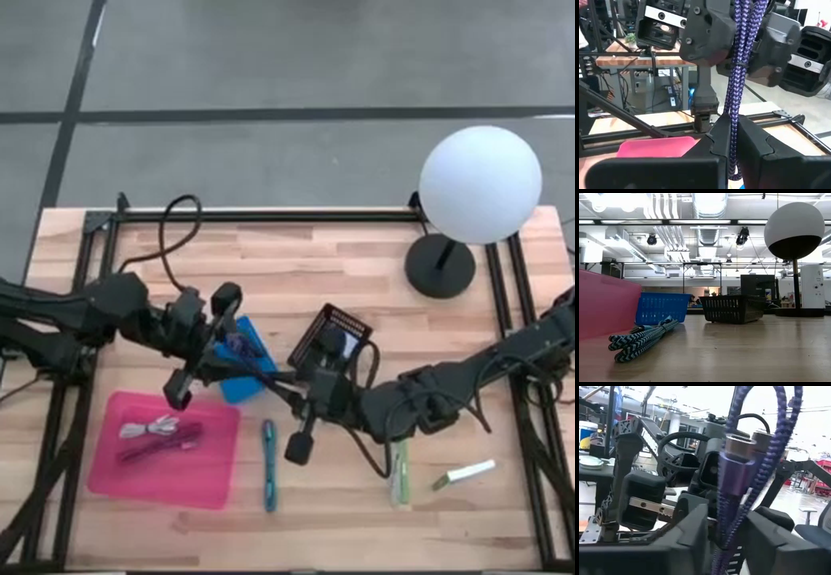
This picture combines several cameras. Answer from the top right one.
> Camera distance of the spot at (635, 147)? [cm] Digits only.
46.8
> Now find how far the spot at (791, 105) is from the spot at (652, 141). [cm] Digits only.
268.3
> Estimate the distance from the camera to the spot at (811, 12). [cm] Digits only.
338.3
